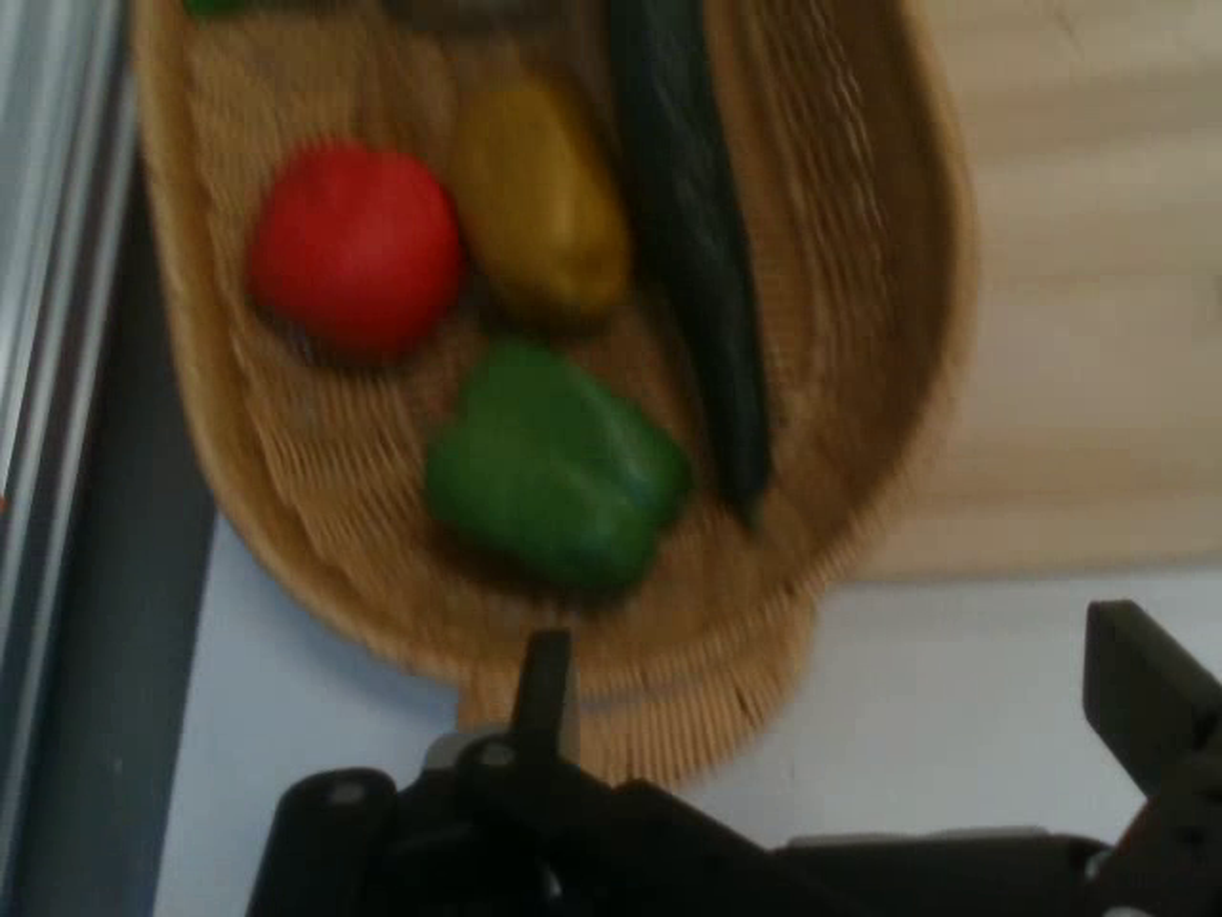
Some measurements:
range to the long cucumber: 38.5 centimeters
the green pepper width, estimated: 8.2 centimeters
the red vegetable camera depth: 39.5 centimeters
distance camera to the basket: 40.3 centimeters
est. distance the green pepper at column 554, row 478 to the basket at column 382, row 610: 8.2 centimeters
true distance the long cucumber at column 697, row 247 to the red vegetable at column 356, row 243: 11.6 centimeters
